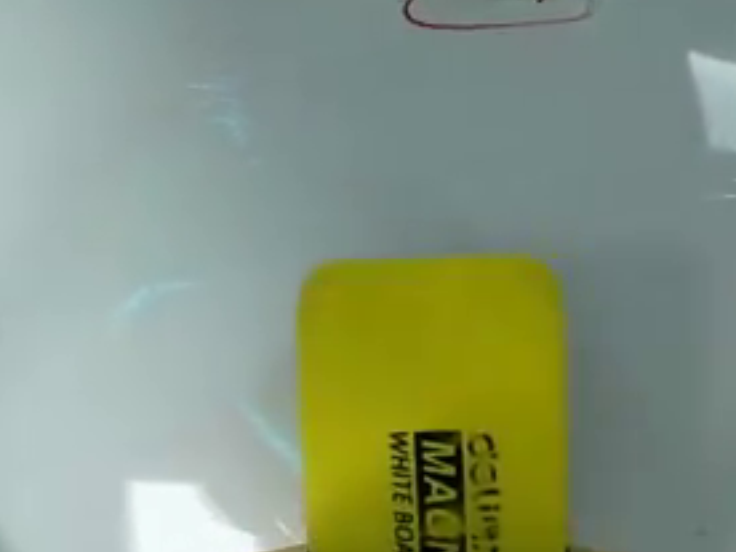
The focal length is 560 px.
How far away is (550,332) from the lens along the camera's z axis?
8.7cm

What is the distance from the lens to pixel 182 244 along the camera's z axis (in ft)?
0.47

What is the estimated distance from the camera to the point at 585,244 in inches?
4.96

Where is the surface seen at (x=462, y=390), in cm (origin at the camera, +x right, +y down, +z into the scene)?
(1.5, 1.8, 8.6)

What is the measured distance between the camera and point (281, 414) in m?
0.13

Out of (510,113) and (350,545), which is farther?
(510,113)

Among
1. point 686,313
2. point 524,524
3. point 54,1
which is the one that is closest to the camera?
point 524,524

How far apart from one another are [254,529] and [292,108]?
0.11 metres

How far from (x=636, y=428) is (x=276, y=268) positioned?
0.09 m

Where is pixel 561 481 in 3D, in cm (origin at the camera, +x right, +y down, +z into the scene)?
(3.1, 3.3, 8.3)

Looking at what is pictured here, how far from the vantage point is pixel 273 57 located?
15.1 cm

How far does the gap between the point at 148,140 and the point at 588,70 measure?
124 mm

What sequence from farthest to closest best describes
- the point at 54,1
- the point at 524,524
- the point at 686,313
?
the point at 54,1 > the point at 686,313 > the point at 524,524

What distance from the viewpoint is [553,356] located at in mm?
86

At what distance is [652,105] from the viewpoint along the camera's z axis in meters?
0.13

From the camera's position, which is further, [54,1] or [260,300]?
[54,1]

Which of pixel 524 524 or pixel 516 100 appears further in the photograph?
pixel 516 100

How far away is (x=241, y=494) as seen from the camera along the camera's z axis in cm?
12.5

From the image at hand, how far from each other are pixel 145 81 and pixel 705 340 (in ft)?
0.56

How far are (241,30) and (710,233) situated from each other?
0.469ft

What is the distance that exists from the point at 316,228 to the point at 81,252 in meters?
0.07

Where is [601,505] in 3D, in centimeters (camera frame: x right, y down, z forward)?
(5.2, 5.2, 11.2)

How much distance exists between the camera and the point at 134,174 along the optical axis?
0.15m
